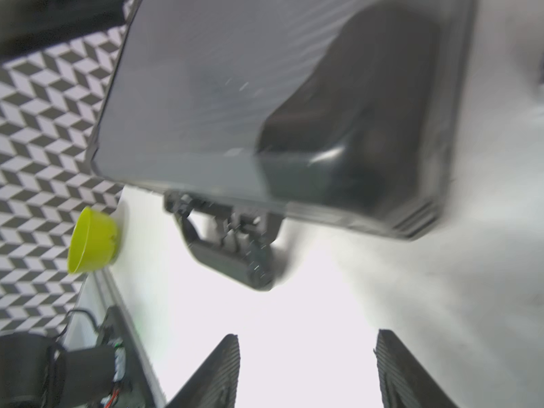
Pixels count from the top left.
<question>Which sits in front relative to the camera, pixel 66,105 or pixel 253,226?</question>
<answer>pixel 253,226</answer>
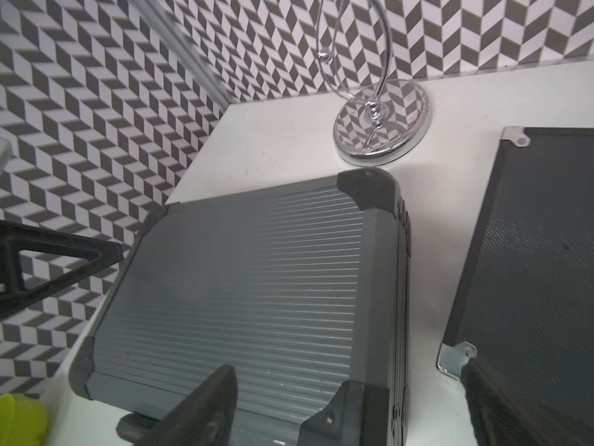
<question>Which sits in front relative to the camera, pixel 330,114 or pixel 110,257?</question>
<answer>pixel 110,257</answer>
